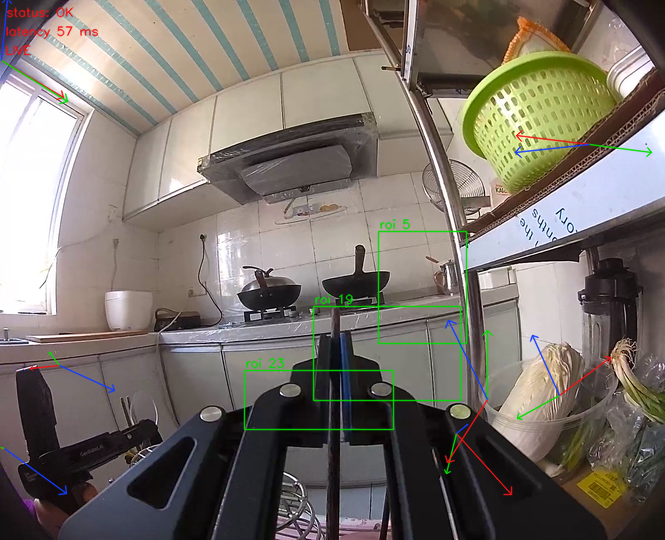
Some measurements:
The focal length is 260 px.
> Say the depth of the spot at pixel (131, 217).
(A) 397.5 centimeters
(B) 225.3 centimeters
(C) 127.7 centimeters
C
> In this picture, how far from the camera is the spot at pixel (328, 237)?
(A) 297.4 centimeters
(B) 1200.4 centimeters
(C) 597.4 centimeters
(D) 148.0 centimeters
D
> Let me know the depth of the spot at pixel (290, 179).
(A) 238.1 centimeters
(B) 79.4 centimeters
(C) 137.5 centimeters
C
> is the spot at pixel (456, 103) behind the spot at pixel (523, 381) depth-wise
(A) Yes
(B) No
A
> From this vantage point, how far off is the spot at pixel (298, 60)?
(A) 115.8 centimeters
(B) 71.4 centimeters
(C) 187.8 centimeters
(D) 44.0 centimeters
A
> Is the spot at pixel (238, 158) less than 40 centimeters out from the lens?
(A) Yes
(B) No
B
